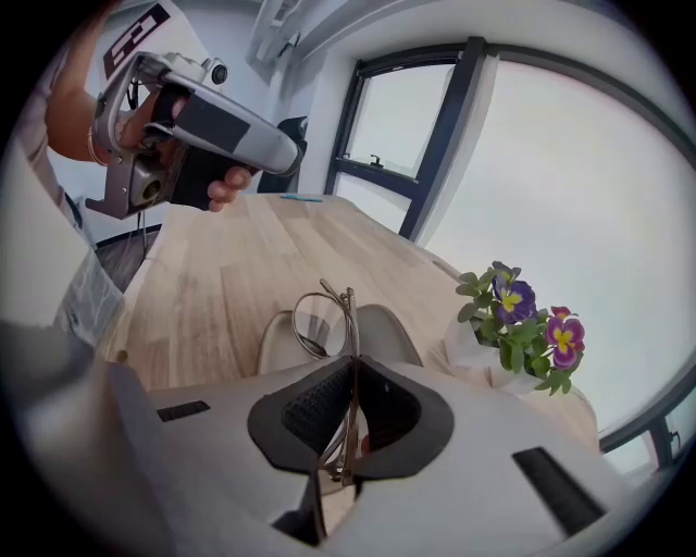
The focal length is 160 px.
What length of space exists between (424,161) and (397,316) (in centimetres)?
76.3

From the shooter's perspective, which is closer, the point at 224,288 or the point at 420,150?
the point at 224,288

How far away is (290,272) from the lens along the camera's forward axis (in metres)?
0.274

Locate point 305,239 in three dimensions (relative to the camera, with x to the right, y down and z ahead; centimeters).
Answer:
(-11.8, -9.0, 37.5)

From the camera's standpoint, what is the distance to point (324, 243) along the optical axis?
38.4 cm

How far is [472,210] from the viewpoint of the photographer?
0.627 m

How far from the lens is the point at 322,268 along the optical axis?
1.005 ft

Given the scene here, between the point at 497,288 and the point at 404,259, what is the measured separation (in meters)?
0.292

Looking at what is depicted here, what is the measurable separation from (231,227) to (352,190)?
1.047m

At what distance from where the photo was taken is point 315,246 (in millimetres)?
361

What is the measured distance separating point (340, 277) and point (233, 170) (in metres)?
0.231

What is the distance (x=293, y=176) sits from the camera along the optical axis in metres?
1.024

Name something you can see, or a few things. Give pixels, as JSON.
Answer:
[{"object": "open glasses case", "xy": [390, 333]}, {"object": "folded wire glasses", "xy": [323, 321]}]

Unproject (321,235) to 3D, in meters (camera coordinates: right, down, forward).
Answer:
(-0.087, -0.109, 0.412)

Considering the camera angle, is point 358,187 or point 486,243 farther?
point 358,187

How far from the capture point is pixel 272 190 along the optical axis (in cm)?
106.5

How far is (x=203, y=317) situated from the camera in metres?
0.163

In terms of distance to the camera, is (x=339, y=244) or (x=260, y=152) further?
(x=339, y=244)
